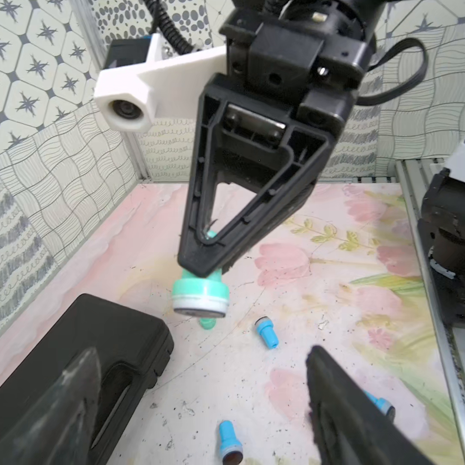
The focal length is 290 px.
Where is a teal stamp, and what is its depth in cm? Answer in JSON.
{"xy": [199, 293], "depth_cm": 12.1}
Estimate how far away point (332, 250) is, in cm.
52.5
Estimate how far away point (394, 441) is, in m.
0.060
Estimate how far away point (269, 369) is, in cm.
39.2
